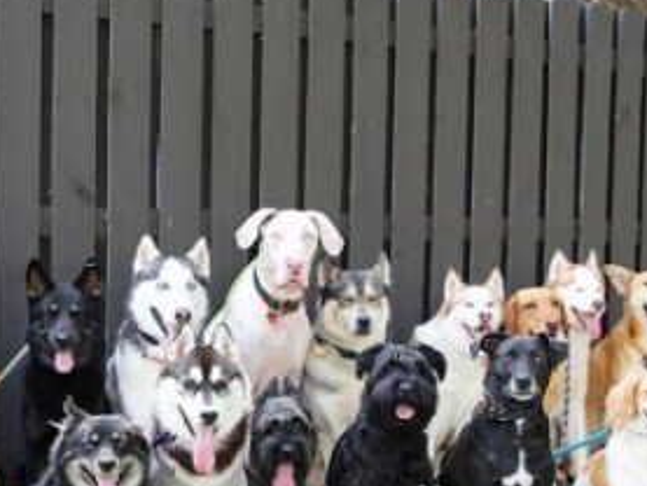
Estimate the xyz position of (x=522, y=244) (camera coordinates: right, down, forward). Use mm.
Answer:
(1244, 21, 6927)

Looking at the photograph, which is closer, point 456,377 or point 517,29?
point 456,377

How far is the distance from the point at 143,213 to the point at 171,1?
1.14m

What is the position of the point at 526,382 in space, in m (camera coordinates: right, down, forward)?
(0.77, 0.54, 4.13)

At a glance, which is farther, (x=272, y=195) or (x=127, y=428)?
(x=272, y=195)

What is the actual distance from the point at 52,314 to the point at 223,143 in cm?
162

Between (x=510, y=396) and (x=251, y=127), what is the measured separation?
2451mm

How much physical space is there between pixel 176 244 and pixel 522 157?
8.22 ft

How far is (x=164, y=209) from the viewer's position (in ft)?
18.4

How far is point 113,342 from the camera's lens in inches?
217

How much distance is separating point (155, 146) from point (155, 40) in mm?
559

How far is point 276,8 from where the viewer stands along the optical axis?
237 inches

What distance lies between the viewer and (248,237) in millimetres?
5166

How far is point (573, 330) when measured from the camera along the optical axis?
6076 millimetres

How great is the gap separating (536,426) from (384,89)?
9.02 feet

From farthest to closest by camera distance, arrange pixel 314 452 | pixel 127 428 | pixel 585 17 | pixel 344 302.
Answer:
1. pixel 585 17
2. pixel 344 302
3. pixel 314 452
4. pixel 127 428

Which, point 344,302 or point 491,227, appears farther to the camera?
point 491,227

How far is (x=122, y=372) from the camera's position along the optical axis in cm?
472

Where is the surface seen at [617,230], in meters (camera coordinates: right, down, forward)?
(1.94, -0.07, 7.39)

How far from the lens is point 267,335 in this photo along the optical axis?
5001 mm

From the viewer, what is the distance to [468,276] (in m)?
6.74

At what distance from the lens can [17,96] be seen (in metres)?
5.23

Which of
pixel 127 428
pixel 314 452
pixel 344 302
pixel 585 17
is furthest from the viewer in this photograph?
pixel 585 17
